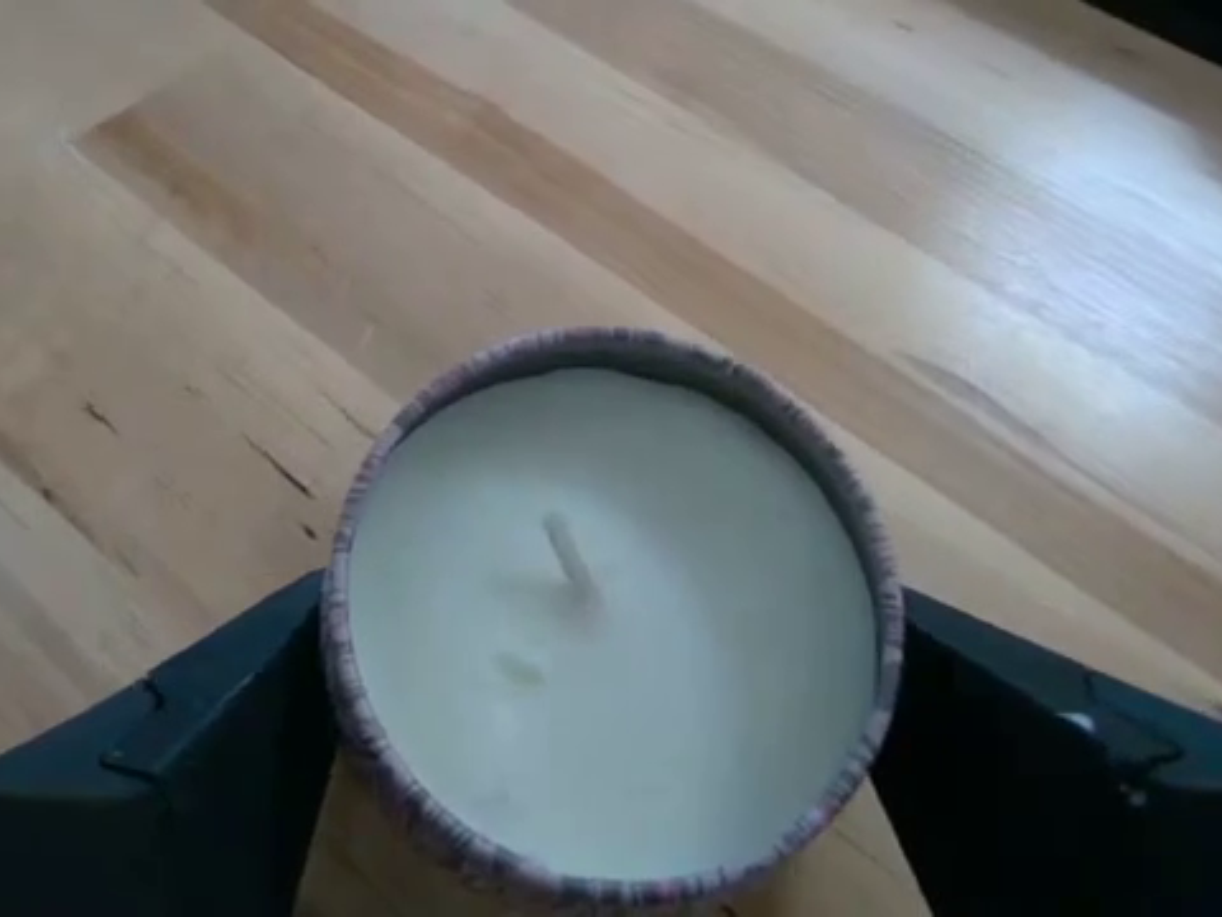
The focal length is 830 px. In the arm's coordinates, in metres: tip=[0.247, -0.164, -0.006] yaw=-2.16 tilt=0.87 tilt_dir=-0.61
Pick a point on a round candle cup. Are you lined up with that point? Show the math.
Round candle cup: pixel (614, 615)
Where the gripper would land if lowered vertically: (606, 600)
Gap right in the picture ≈ -0.002 m
Gap up in the picture ≈ -0.010 m
Picture right, in the arm's axes = (cos(yaw), sin(yaw)) = (cos(-2.16), sin(-2.16)) = (-0.556, -0.831)
Picture up, in the arm's axes = (-sin(yaw), cos(yaw)) = (0.831, -0.556)
Move = gap right × picture right + gap up × picture up = -0.002 × (-0.556, -0.831) + (-0.010) × (0.831, -0.556) = (-0.007, 0.007) m
New position = tip + move = (0.247, -0.164) + (-0.007, 0.007) = (0.240, -0.157) m
Length of the move = √((-0.007)² + 0.007²) = 0.010 m
Lined up (within 0.02 m)? 0.010 < 0.02, so yes
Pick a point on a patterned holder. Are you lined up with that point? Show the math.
Patterned holder: pixel (637, 352)
Where the gripper would land if lowered vertically: (606, 600)
Gap right in the picture ≈ 0.002 m
Gap up in the picture ≈ 0.020 m
Picture right, in the arm's axes = (cos(yaw), sin(yaw)) = (cos(-2.16), sin(-2.16)) = (-0.556, -0.831)
Picture up, in the arm's axes = (-sin(yaw), cos(yaw)) = (0.831, -0.556)
Move = gap right × picture right + gap up × picture up = 0.002 × (-0.556, -0.831) + 0.020 × (0.831, -0.556) = (0.016, -0.013) m
New position = tip + move = (0.247, -0.164) + (0.016, -0.013) = (0.263, -0.177) m
Length of the move = √(0.016² + (-0.013)²) = 0.021 m
Lined up (within 0.02 m)? 0.021 ≥ 0.02, so no
